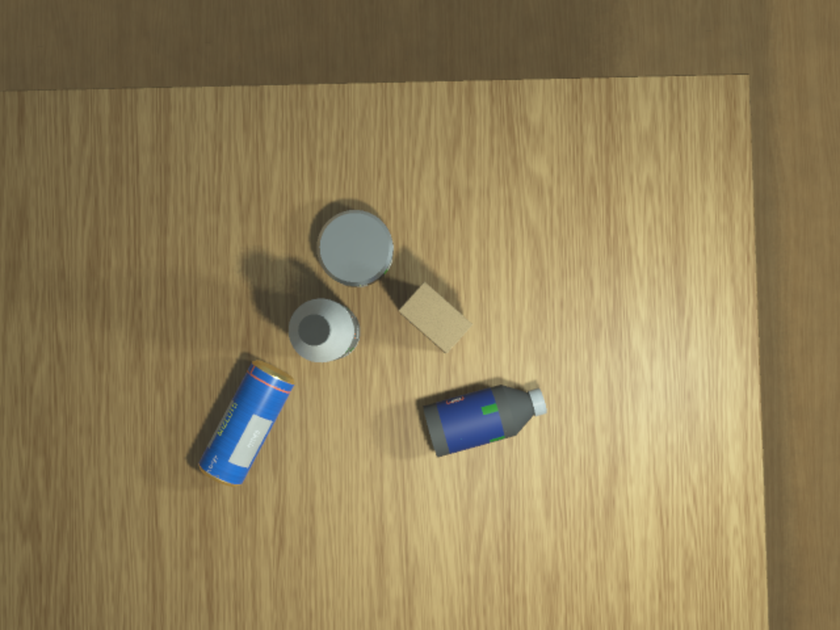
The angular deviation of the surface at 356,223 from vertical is 90 deg.
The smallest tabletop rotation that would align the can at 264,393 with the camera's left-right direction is 62 deg.
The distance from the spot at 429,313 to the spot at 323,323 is 4.8 inches.
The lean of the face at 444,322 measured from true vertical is 90 deg.
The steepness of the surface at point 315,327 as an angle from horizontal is 0 deg.
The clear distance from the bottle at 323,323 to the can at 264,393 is 1.3 inches.
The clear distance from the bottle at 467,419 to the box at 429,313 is 2.0 inches.
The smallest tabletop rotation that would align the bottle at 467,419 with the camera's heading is 73 deg.
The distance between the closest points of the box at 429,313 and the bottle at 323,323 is 1.9 inches.
